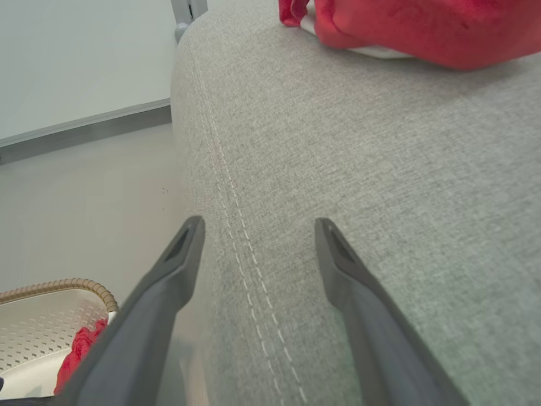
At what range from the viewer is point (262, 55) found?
0.20 metres

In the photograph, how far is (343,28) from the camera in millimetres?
152

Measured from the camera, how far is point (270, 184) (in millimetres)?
132

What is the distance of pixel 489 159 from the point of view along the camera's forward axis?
11.0 centimetres

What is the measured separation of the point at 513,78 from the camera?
138mm

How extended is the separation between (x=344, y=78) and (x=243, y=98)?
6.1 cm

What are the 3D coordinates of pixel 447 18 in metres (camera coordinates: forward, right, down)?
(0.118, 0.074, -0.077)

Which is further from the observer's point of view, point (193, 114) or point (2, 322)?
point (2, 322)

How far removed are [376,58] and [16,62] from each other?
2.383 feet

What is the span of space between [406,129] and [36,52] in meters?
0.73

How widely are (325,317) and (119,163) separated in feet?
2.26

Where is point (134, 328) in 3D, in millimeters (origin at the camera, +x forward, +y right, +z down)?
(62, -32, 29)

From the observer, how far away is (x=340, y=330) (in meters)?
0.09

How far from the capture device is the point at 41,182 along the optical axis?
61.7 centimetres

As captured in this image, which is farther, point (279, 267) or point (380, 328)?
point (279, 267)

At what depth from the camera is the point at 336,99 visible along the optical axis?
148 millimetres

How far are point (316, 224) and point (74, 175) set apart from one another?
71.9 cm

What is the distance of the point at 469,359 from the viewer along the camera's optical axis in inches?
3.04

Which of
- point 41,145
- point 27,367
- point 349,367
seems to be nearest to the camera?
point 349,367

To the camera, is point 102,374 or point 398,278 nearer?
point 102,374

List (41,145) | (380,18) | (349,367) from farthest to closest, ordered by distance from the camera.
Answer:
(41,145), (380,18), (349,367)

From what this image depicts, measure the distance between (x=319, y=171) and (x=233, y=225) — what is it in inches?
1.88

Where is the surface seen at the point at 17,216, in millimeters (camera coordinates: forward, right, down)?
(553, -556, 29)
